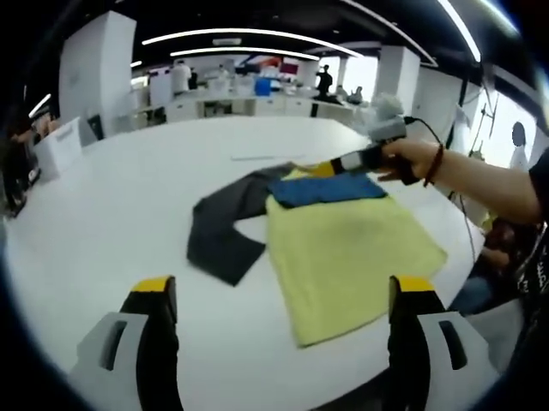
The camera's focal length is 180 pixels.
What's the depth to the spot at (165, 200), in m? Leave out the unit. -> 0.335
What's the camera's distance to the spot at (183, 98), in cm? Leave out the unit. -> 193.6
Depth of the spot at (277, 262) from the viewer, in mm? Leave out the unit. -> 258
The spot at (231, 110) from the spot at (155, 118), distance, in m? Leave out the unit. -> 1.989
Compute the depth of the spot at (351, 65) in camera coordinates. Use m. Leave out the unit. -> 4.308
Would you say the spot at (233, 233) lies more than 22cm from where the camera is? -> yes
